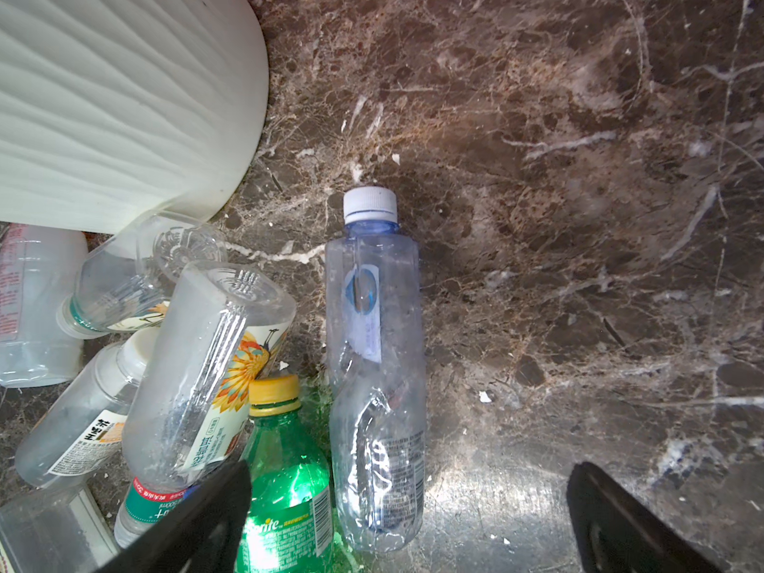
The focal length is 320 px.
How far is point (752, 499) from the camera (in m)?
0.157
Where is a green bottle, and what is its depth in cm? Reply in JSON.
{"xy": [288, 530], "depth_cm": 17.8}
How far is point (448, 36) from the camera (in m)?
0.213
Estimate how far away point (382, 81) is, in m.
0.227
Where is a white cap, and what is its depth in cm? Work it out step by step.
Position in the image: (370, 204)
Opposite edges: (343, 205), (396, 204)
Size in pixels = √((396 - 343)² + (205 - 204)²) = 53 px
Physical size ≈ 3.1 cm
Depth = focal length · physical size / size in pixels = 320 · 3.1 / 53 = 18.7 cm
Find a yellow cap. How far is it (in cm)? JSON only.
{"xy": [269, 390], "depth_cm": 19.6}
